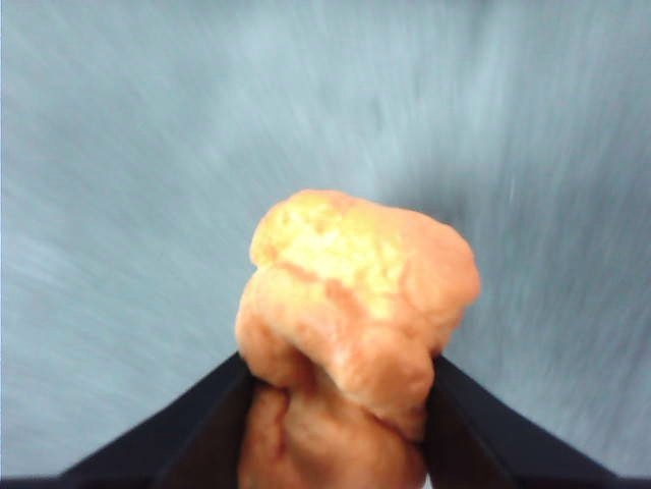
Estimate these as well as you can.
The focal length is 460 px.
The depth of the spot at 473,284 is 9.6 centimetres.
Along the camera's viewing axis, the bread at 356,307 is 8.8 centimetres out.
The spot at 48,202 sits 21.8 centimetres from the camera.
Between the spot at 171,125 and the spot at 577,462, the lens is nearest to the spot at 577,462.
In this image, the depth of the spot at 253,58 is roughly 21.3 centimetres.
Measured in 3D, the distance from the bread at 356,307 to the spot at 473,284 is 2.6 centimetres.
